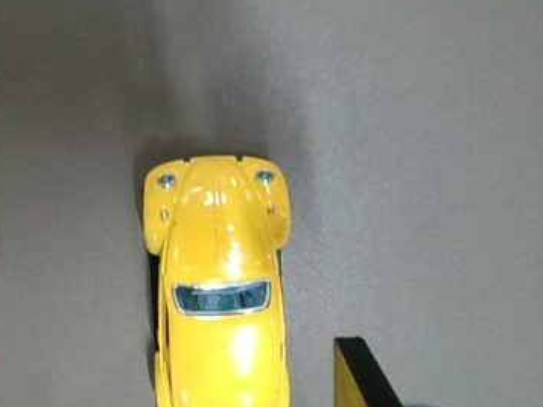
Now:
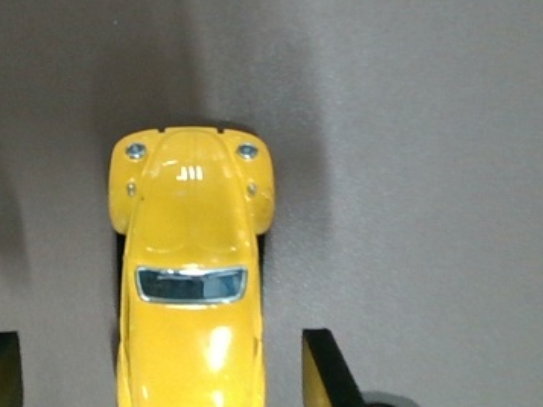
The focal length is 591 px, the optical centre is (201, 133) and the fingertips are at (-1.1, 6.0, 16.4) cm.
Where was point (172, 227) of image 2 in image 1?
[203, 247]
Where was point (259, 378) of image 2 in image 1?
[284, 379]
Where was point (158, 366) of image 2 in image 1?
[195, 372]
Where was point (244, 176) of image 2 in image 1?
[263, 199]
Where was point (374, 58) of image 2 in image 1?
[371, 85]
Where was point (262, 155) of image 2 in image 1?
[278, 179]
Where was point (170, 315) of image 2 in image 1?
[205, 326]
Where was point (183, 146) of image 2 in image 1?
[208, 174]
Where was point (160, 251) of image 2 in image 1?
[193, 269]
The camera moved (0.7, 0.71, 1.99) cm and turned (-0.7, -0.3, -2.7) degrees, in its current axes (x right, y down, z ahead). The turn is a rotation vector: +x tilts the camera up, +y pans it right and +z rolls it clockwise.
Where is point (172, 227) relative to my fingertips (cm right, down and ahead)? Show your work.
In image 1: (203, 247)
Lens distortion: small
Corrected for the turn = (203, 247) rotated by (0.7, 0.3, 2.7) degrees = (201, 240)
Parallax in x = 201 − 172 = 29 px
Pixels from centre = 201 − 201 = 0 px
Depth = (focal length × move right − pixels from centre × move ahead) / parallax = (591 × 0.7 − 0 × 1.99) / 29 = (413.7 − 0) / 29 = 413.7 / 29 = 14.3 cm
Right of the camera = (x − centre x) × depth / focal length = (172 − 201) × 14.3 / 591 = -0.7 cm
Down from the camera = (y − centre y) × depth / focal length = (227 − 133) × 14.3 / 591 = 2.3 cm
From the fingertips = (right, down, depth) − fingertips = (-0.7, 2.3, 14.3) − (-1.1, 6.0, 16.4) = (0.4, -3.7, -2.1) cm
Would the fingertips close on that exact spot? no
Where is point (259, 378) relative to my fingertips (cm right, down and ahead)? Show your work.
In image 1: (284, 379)
Lens distortion: small
Corrected for the turn = (284, 379) rotated by (0.7, 0.3, 2.7) degrees = (275, 374)
Parallax in x = 275 − 259 = 16 px
Pixels from centre = 275 − 201 = 74 px
Depth = (focal length × move right − pixels from centre × move ahead) / parallax = (591 × 0.7 − 74 × 1.99) / 16 = (413.7 − 147.26) / 16 = 266.44 / 16 = 16.7 cm
Right of the camera = (x − centre x) × depth / focal length = (259 − 201) × 16.7 / 591 = 1.6 cm
Down from the camera = (y − centre y) × depth / focal length = (378 − 133) × 16.7 / 591 = 6.9 cm
From the fingertips = (right, down, depth) − fingertips = (1.6, 6.9, 16.7) − (-1.1, 6.0, 16.4) = (2.7, 0.9, 0.3) cm
Would the fingertips close on that exact spot? maybe
